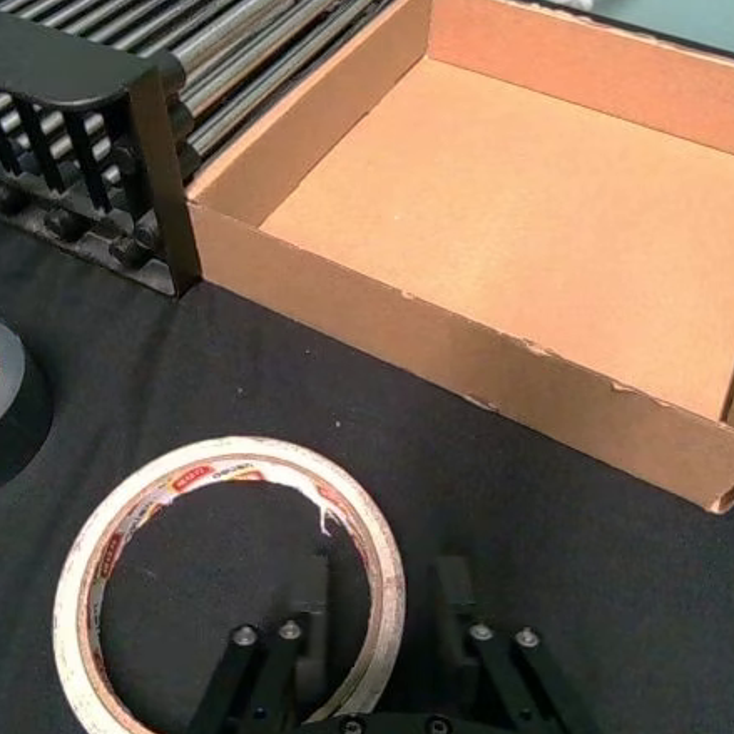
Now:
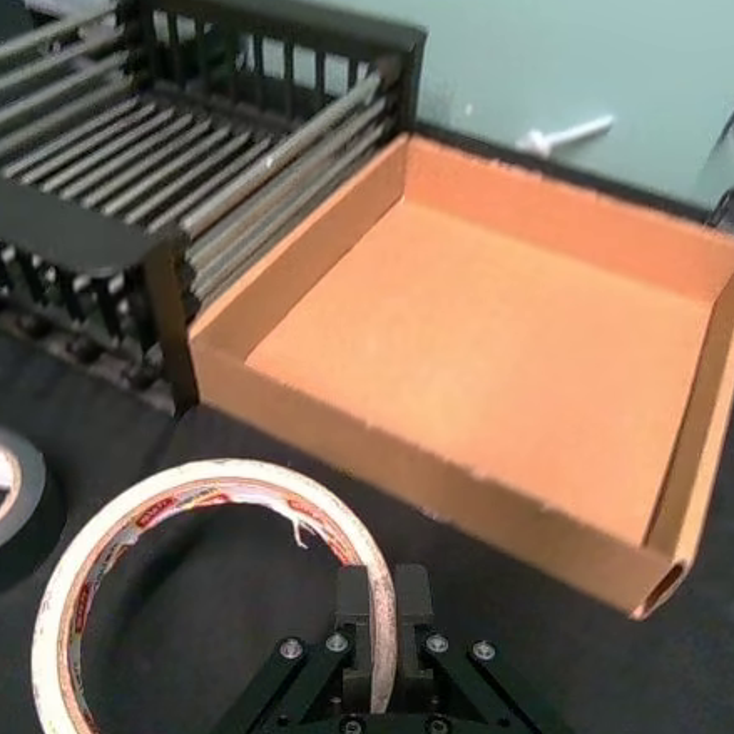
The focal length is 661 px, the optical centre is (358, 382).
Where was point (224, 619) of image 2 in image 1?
[241, 521]
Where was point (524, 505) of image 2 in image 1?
[590, 386]
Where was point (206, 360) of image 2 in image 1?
[209, 226]
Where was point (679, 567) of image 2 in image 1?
out of view
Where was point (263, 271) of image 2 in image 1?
[271, 126]
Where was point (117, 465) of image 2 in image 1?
[110, 353]
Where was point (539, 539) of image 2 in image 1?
[604, 426]
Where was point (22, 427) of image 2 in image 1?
out of view
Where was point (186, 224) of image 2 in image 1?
[180, 55]
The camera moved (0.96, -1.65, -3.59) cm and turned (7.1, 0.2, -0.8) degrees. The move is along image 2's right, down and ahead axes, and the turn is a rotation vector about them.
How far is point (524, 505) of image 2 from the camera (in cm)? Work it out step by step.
In image 1: (590, 386)
Lens distortion: small
Without the rotation = (590, 386) rotated by (-7.1, -0.2, 0.8) degrees = (589, 472)
Disparity in x = 589 - 524 = 65 px
Pixels from centre = 589 - 358 = 231 px
Depth = (focal length * move right - pixels from centre * move ahead) / disparity = (661 * 0.96 - 231 * (-3.59)) / 65 = (634.56 - (-829.29)) / 65 = 1463.85 / 65 = 22.5 cm
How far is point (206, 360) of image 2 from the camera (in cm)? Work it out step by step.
In image 1: (209, 226)
Lens distortion: small
Without the rotation = (209, 226) rotated by (-7.1, -0.2, 0.8) degrees = (211, 308)
Disparity in y = 308 - 360 = -52 px
Pixels from centre = 308 - 382 = -74 px
Depth = (focal length * move down - pixels from centre * move ahead) / disparity = (661 * (-1.65) - (-74) * (-3.59)) / (-52) = (-1090.65 - 265.66) / (-52) = -1356.31 / (-52) = 26.1 cm
